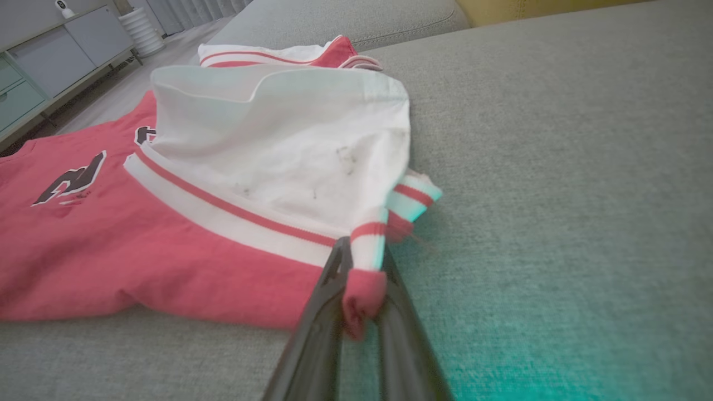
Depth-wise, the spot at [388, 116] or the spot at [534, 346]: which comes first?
The spot at [534, 346]
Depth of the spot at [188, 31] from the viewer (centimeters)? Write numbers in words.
Two hundred ninety-four centimetres
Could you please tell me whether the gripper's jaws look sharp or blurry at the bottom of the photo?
The gripper's jaws look blurry towards the bottom of the photo.
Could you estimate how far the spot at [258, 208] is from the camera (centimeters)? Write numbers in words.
Eleven centimetres
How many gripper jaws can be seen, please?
Two gripper jaws can be seen.
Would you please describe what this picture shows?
A gripper is holding the edge of a red and white garment with striped trim, which lies on a grey fabric surface, with a cabinet and some floor visible in the background.
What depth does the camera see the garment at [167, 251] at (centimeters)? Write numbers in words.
Ten centimetres
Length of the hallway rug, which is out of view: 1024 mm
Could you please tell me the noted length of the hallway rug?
The hallway rug's noted length is 1024 mm.
